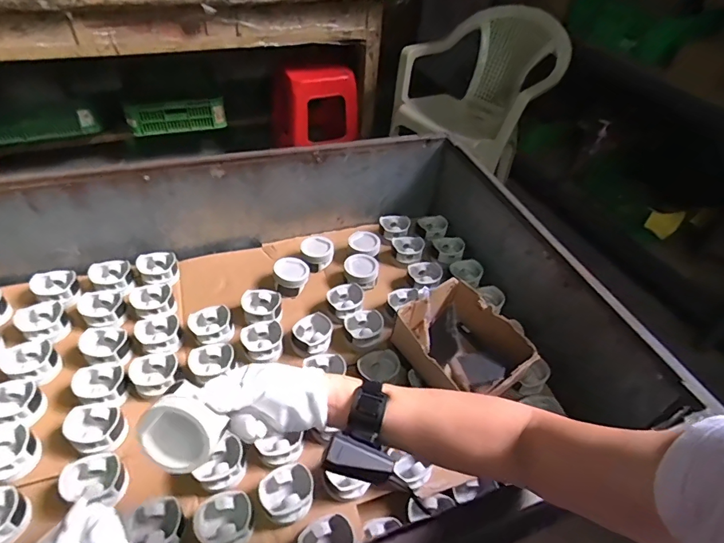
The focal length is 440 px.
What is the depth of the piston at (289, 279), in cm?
95.9
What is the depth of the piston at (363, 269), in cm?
97.9
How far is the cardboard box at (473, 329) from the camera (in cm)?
77.5
